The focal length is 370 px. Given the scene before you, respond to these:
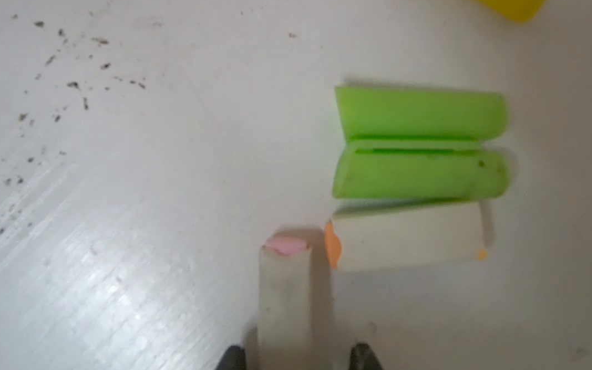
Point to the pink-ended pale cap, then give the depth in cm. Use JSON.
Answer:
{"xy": [284, 321], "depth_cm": 9.8}

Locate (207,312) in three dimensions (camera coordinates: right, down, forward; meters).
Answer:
(-0.023, 0.031, 0.102)

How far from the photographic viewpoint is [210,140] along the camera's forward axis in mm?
100

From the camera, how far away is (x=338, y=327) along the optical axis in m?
0.102

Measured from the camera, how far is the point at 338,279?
10.2cm

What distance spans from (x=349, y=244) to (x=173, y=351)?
5.4 cm

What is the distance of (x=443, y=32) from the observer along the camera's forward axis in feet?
0.324

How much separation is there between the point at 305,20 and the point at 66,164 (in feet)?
0.245

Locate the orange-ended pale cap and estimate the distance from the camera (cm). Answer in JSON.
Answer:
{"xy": [407, 243], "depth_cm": 9.5}

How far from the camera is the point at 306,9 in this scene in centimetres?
9.8

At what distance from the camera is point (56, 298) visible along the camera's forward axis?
102 mm

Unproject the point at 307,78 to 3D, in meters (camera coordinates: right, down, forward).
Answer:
(0.003, -0.027, 0.099)

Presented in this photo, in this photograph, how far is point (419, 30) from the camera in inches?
3.89

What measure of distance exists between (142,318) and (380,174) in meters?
0.072

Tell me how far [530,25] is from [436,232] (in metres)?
0.059

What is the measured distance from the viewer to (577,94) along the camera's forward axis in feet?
0.325
